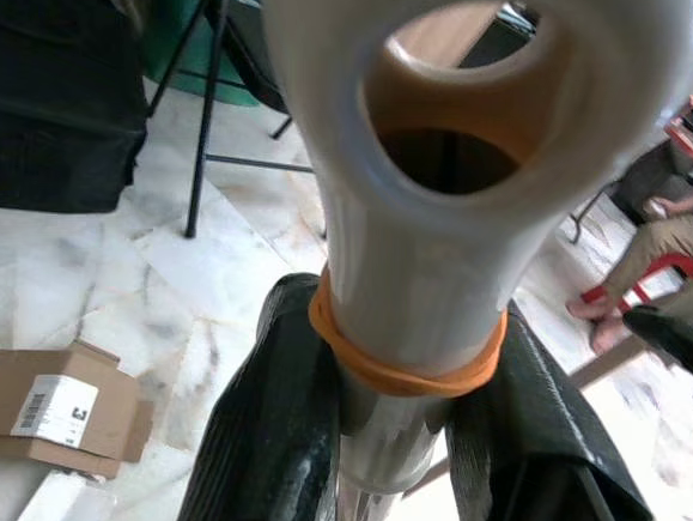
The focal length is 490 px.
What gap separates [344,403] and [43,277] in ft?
3.126

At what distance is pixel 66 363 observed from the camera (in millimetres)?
731

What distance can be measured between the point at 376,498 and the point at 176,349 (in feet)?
2.876

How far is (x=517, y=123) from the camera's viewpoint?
63 mm

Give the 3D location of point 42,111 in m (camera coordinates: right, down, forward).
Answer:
(-0.488, -0.239, 0.788)

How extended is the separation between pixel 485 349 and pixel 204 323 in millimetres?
966

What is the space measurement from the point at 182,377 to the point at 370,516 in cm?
84.2

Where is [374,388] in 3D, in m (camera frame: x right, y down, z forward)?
(0.004, 0.017, 0.066)

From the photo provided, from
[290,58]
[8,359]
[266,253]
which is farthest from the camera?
[266,253]

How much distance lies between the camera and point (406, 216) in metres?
0.065

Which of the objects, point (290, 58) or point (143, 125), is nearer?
point (290, 58)

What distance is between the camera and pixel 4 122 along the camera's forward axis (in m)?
0.782

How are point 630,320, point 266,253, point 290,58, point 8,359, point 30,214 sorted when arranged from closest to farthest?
point 290,58, point 630,320, point 8,359, point 30,214, point 266,253

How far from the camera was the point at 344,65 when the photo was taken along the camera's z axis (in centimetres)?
5.9

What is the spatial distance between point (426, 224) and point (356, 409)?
0.030 meters

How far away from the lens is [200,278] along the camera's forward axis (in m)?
1.041

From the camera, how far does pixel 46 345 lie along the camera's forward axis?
0.797 meters

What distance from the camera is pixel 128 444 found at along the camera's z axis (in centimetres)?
76.2

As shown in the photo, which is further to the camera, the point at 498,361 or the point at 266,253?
the point at 266,253

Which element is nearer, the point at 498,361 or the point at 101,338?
the point at 498,361

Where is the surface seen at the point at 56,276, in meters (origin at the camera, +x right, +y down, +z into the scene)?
(-0.518, 0.028, 0.876)

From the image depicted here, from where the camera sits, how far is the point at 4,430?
25.95 inches
